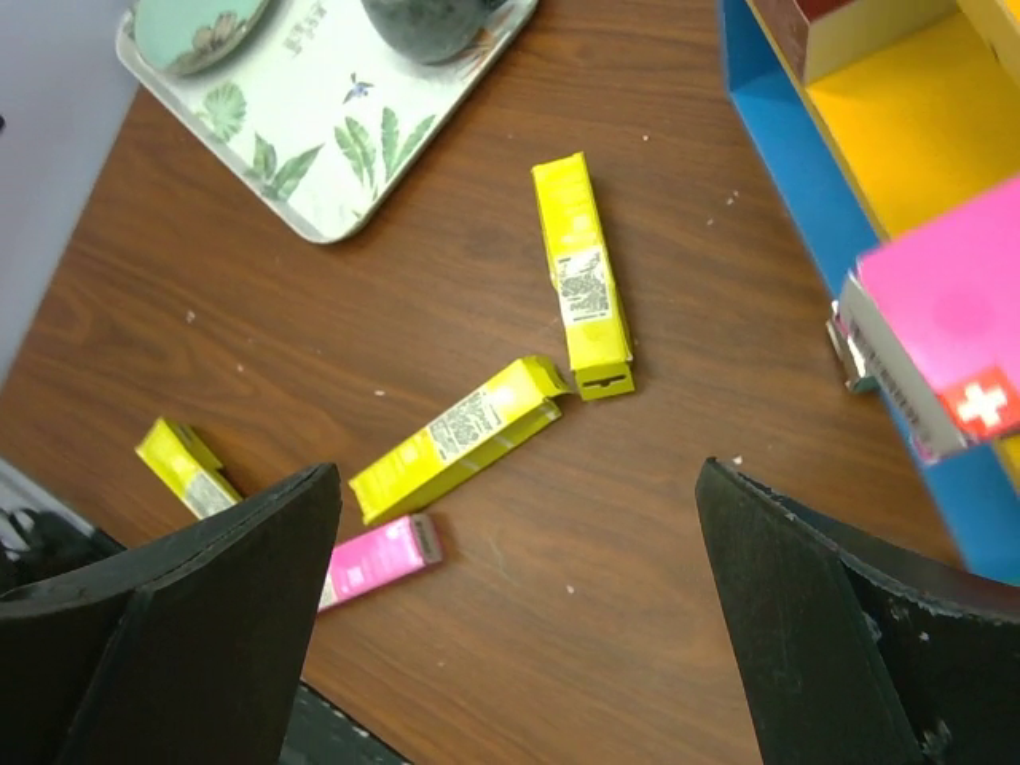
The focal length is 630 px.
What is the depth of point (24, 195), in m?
0.657
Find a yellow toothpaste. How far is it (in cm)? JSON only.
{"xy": [171, 450], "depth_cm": 52.2}
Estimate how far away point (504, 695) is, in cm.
42.7
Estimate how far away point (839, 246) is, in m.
0.393
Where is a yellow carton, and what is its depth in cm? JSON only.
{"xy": [576, 246], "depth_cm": 43.3}
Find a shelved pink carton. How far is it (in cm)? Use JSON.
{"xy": [929, 303], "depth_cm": 10.6}
